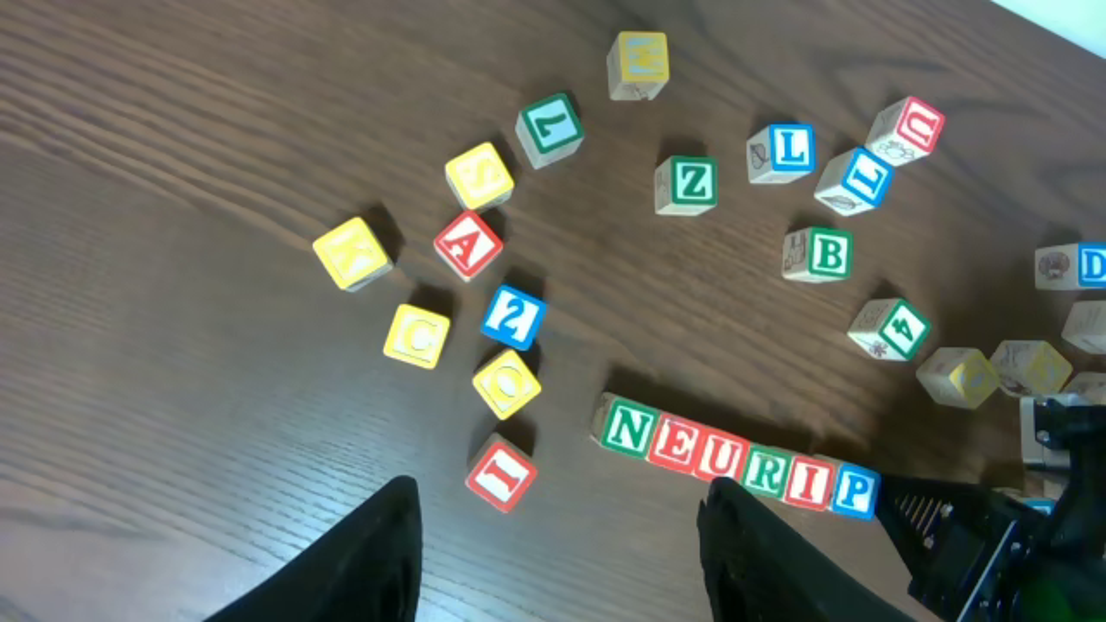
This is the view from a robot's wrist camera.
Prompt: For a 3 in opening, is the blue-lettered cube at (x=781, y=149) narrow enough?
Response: yep

